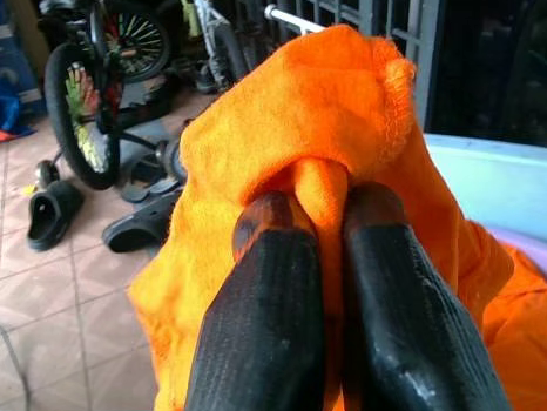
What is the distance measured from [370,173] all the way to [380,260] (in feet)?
0.091

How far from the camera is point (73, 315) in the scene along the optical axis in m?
1.132

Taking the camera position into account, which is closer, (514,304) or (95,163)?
(514,304)

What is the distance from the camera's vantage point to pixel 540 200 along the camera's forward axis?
1.260ft

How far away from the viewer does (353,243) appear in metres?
0.074

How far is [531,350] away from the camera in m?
0.311

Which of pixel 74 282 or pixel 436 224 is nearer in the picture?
pixel 436 224

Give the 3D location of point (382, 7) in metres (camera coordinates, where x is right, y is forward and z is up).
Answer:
(0.273, 1.159, 0.497)

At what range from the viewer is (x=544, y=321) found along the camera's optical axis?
1.084 feet

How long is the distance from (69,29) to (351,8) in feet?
2.720

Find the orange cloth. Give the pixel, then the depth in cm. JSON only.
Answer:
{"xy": [305, 136], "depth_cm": 8.7}

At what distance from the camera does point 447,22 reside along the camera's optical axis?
109.9 cm

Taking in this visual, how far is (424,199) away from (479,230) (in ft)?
0.153

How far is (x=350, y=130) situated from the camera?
0.090 meters

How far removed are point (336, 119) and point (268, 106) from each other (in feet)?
0.048

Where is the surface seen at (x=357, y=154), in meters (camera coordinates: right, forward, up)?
(0.016, 0.088, 0.010)

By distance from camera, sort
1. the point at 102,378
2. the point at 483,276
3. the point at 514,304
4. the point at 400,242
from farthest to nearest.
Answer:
the point at 102,378 > the point at 514,304 > the point at 483,276 > the point at 400,242

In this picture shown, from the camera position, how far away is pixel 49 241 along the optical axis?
130.0 centimetres
